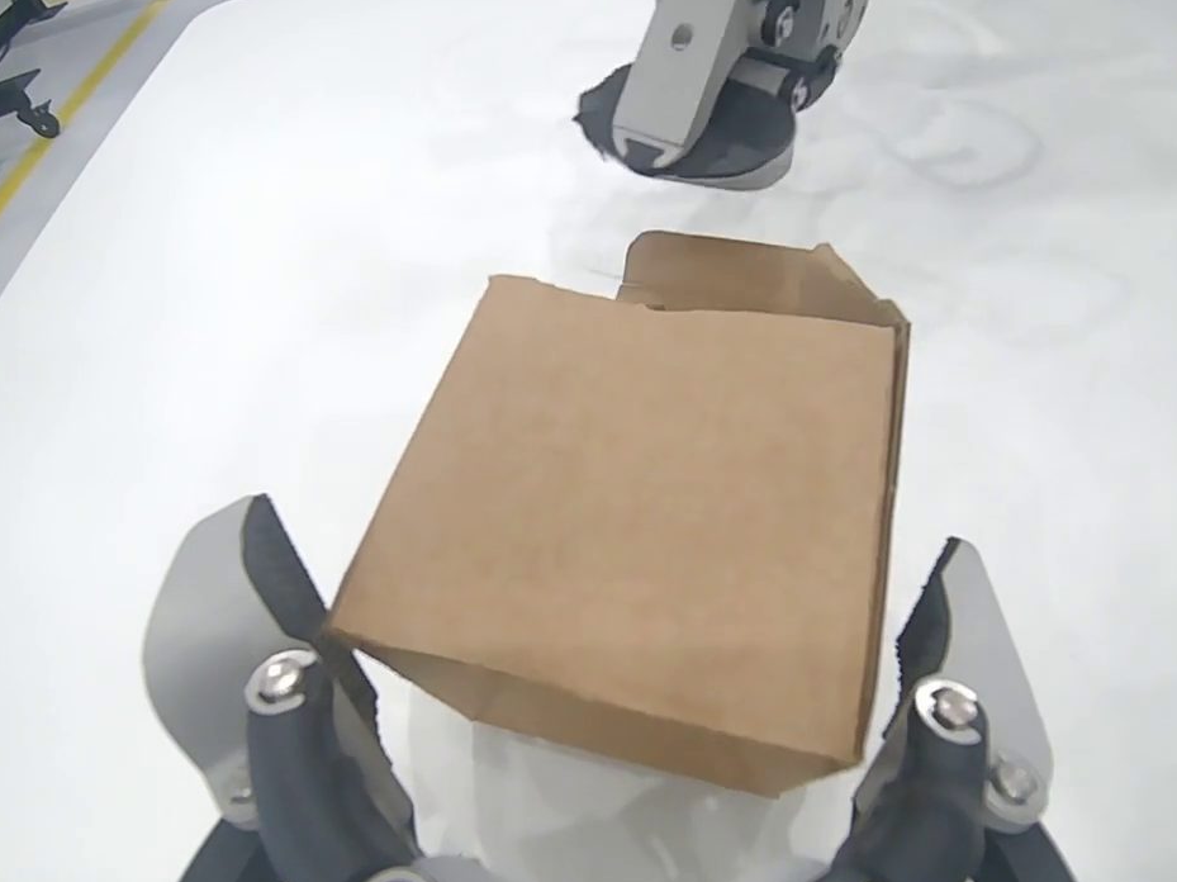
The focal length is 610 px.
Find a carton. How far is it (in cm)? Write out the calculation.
Position in the image: (641, 520)
Endpoints: (418, 425), (888, 546)
Size in the image = √((888 - 418)² + (546 - 425)²) = 485 px
True size ≈ 8.0 cm
Distance from the camera = focal length · true size / size in the image = 610 · 8.0 / 485 = 10.1 cm
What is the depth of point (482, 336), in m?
0.12
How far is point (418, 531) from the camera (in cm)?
9.6
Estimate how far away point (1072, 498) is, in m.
0.18
